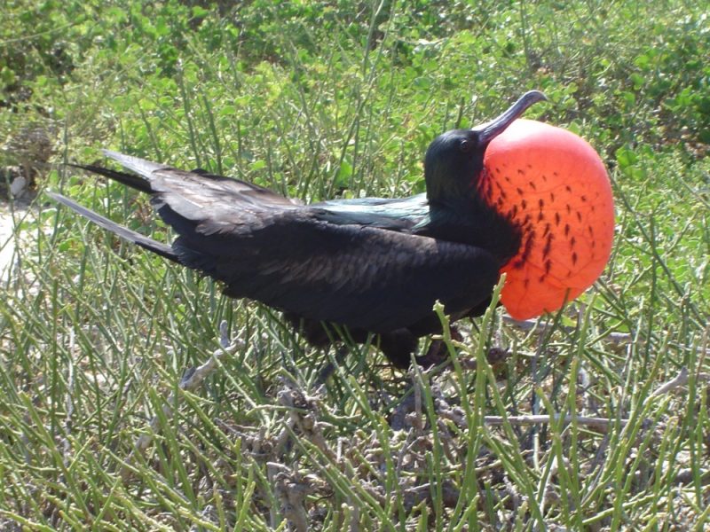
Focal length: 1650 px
The frigatebird at x=397, y=237 — depth?
Roughly 211 cm
Estimate the frigatebird at x=397, y=237's real width, not how big it looks in the image.
Roughly 28 cm
